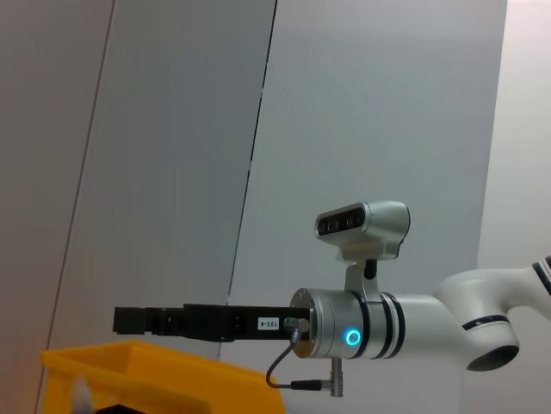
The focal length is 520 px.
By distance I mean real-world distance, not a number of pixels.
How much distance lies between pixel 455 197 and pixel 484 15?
1.021 ft

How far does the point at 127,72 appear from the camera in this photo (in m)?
0.640

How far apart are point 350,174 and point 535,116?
1.786 meters

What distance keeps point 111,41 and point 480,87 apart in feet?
1.921

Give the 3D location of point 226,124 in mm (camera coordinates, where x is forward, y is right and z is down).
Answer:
(876, -72, -141)

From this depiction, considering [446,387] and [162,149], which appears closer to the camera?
[162,149]

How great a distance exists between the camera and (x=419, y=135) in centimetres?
88.2

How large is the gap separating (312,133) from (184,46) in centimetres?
29.5

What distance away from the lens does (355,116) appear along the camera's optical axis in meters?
0.922

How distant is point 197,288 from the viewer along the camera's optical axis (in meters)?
0.846

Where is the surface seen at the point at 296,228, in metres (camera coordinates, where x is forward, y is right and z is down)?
(0.926, 0.047, 0.034)

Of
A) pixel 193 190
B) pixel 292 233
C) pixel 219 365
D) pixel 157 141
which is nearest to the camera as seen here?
pixel 219 365

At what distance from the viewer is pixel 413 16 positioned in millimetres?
917

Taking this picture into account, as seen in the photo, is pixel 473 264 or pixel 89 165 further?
pixel 473 264

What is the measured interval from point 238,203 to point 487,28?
1.678ft

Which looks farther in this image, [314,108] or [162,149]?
[314,108]

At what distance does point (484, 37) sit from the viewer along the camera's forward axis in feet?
2.875

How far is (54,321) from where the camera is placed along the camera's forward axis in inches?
22.59

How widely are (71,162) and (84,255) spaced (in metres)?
0.109

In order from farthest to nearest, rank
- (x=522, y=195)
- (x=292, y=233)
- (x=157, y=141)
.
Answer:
(x=522, y=195) > (x=292, y=233) > (x=157, y=141)

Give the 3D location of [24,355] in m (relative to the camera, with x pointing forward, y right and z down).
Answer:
(0.541, -0.250, 0.150)

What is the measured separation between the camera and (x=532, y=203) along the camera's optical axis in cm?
225.9

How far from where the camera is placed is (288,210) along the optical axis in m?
0.936
